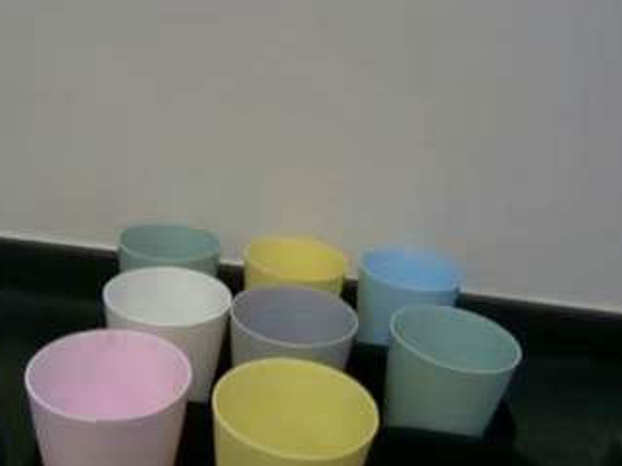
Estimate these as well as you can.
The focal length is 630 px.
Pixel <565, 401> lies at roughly 48.8 centimeters from the camera.
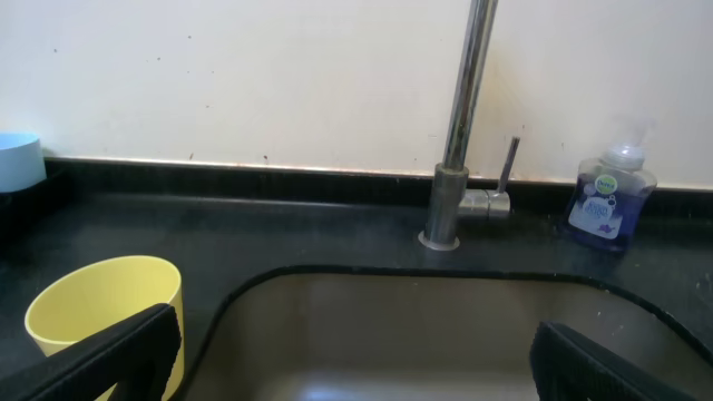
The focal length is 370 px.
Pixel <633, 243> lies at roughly 47.2 centimeters from the camera.
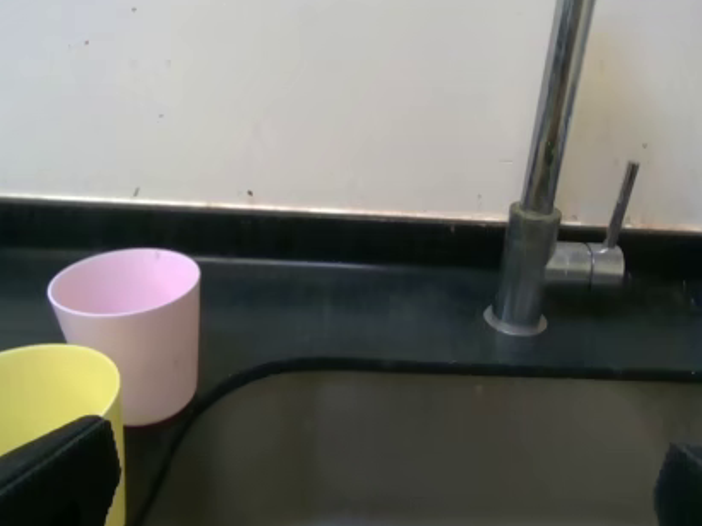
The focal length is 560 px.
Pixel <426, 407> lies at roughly 40.8 centimeters from the camera.
